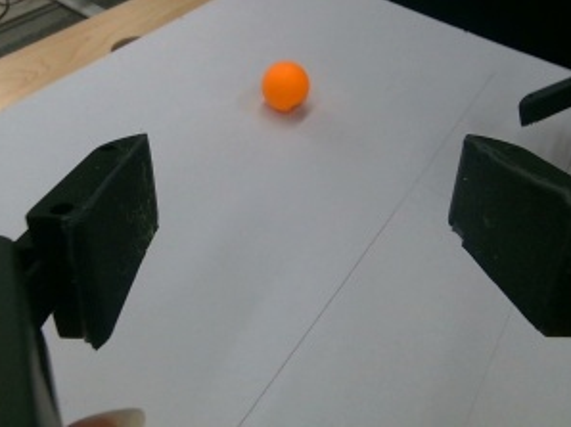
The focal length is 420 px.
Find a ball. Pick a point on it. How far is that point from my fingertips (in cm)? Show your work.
Where the fingertips would meet: at (295, 179), depth ≈ 10.8 cm
Ball: at (284, 85), depth ≈ 33.4 cm
Ahead = object depth - fingertip depth = 33.4 - 10.8 = 22.6 cm
Right of the fingertips ≈ 0.1 cm
Down from the fingertips ≈ -8.5 cm
Straight-line distance = √(ahead² + right² + down²) = √(22.6² + 0.1² + (-8.5)²) = 24.1 cm
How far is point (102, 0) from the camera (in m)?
1.802
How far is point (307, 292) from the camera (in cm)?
25.4
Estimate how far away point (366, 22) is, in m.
0.468
